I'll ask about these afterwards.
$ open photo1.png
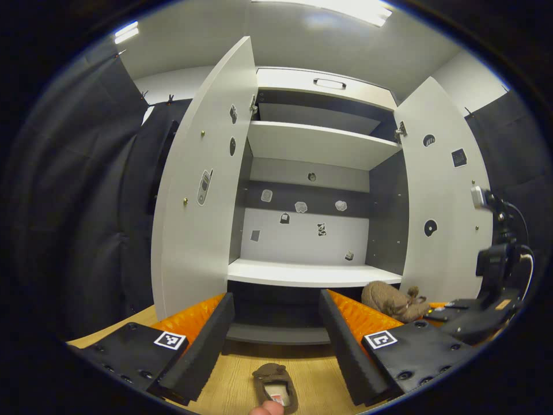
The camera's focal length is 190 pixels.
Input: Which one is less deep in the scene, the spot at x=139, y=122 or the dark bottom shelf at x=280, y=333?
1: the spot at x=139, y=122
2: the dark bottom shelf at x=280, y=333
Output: 2
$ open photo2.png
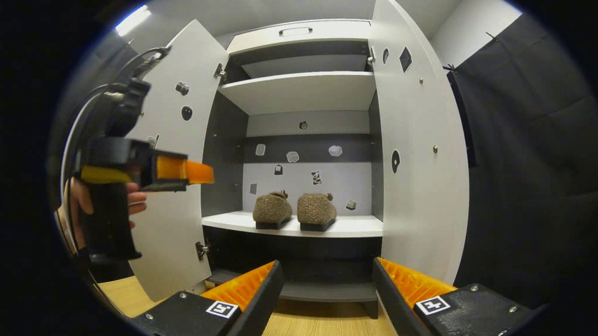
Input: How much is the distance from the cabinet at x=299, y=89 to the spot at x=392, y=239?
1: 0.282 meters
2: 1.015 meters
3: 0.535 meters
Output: 3
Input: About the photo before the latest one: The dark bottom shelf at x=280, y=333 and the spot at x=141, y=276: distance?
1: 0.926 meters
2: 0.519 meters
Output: 1
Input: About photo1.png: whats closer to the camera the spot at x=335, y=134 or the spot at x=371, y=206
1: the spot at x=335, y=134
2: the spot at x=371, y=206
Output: 1
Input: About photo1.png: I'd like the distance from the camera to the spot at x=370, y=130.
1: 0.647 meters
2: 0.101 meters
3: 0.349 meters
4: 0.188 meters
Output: 1
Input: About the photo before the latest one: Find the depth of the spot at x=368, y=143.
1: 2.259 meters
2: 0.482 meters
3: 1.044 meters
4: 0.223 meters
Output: 2
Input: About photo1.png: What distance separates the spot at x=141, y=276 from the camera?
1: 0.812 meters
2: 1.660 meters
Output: 1
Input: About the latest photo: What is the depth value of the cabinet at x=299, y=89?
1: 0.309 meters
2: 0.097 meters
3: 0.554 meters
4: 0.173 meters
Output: 3
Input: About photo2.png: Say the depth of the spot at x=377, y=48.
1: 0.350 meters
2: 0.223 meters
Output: 1
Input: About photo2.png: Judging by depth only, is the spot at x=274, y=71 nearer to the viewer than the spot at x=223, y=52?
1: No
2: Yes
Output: 1
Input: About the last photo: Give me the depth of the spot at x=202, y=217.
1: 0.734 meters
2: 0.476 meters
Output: 2
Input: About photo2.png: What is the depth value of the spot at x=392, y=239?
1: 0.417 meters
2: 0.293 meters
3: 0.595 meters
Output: 2
